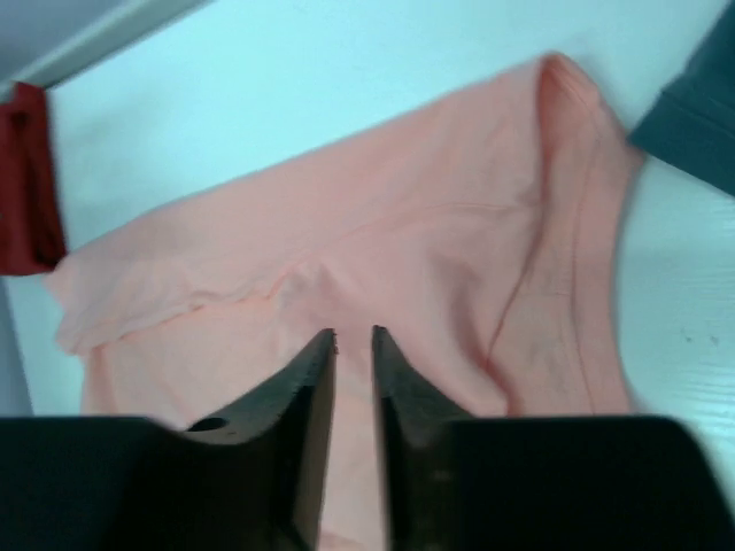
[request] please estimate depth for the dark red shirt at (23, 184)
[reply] 21.1 inches
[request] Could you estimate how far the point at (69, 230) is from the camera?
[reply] 21.8 inches
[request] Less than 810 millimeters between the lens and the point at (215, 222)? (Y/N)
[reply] Y
